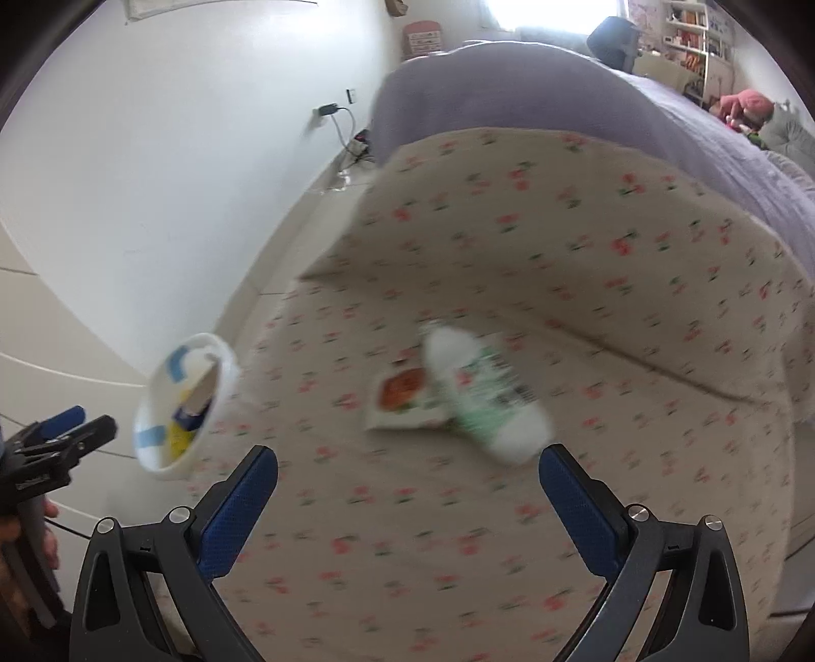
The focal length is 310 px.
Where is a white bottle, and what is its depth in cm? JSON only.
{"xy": [493, 405], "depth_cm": 19.2}
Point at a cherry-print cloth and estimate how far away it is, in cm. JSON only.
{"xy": [655, 315], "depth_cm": 16.7}
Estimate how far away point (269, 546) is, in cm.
18.7
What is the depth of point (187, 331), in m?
0.593
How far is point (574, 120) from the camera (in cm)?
13.0
